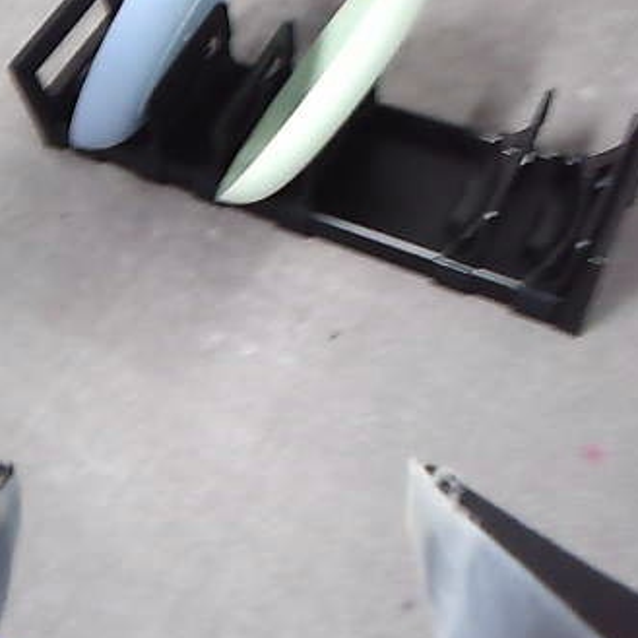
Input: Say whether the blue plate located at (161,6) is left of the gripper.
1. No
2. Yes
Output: 2.
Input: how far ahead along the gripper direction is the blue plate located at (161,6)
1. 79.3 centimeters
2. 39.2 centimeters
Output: 2.
